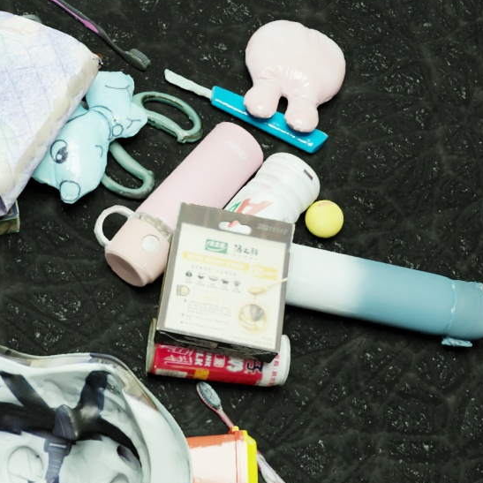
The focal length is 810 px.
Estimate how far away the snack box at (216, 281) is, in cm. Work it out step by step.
Opposite edges: (237, 213), (214, 352)
Actual size across the view ~ 13.2 cm
Apparent size = sqrt((237 - 214)**2 + (352 - 213)**2) = 141 px
Depth = focal length * actual size / apparent size = 810 * 13.2 / 141 = 75.8 cm
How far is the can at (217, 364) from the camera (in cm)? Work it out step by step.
Opposite edges: (147, 345), (290, 364)
Actual size across the view ~ 13.9 cm
Apparent size = sqrt((290 - 147)**2 + (364 - 345)**2) = 144 px
Depth = focal length * actual size / apparent size = 810 * 13.9 / 144 = 78.2 cm
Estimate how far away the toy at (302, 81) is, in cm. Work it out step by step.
Opposite edges: (297, 22), (297, 131)
Actual size across the view ~ 12.7 cm
Apparent size = 131 - 22 = 109 px
Depth = focal length * actual size / apparent size = 810 * 12.7 / 109 = 94.4 cm
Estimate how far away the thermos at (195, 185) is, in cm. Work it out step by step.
Opposite edges: (246, 130), (109, 266)
Actual size across the view ~ 20.1 cm
Apparent size = sqrt((246 - 109)**2 + (266 - 130)**2) = 193 px
Depth = focal length * actual size / apparent size = 810 * 20.1 / 193 = 84.4 cm
